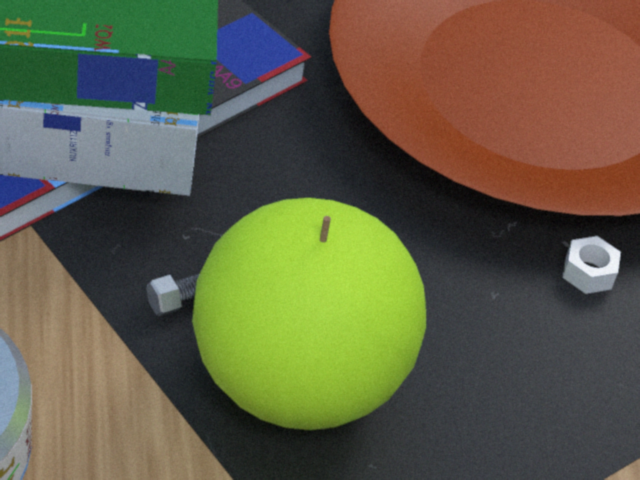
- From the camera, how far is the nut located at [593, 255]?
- 67 centimeters
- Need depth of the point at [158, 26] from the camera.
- 62 centimeters
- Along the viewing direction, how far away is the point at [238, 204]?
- 67 centimeters
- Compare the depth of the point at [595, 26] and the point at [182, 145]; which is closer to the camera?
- the point at [182, 145]
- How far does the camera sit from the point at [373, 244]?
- 56 centimeters
